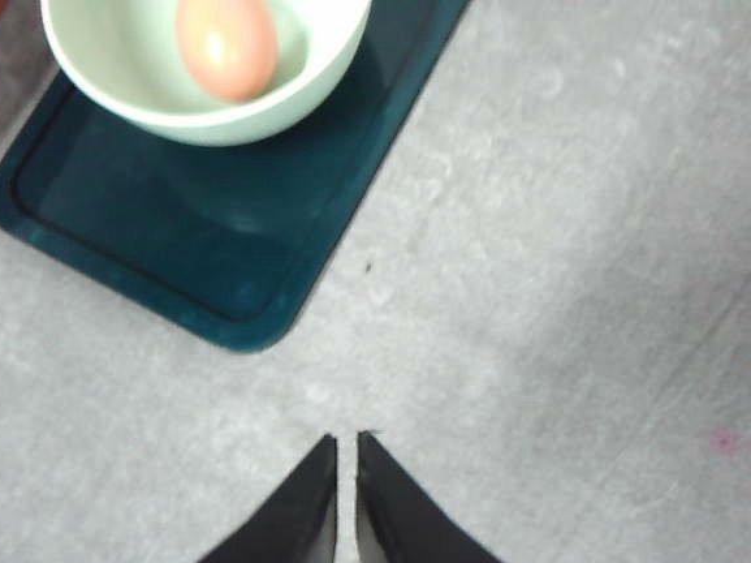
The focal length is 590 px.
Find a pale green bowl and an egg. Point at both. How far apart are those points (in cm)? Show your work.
Pale green bowl: at (116, 46), depth ≈ 25.7 cm
Egg: at (225, 38), depth ≈ 24.2 cm
Difference in the image plane ≈ 5.1 cm
Depth difference = 25.7 - 24.2 = 1.5 cm
Distance = sqrt(difference in the image plane^2 + depth difference^2) = sqrt(5.1^2 + 1.5^2) = 5.3 cm
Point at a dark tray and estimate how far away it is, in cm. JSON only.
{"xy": [218, 237], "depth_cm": 26.7}
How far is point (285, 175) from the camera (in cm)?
27.0
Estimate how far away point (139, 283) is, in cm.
26.4
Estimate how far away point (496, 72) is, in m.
0.27
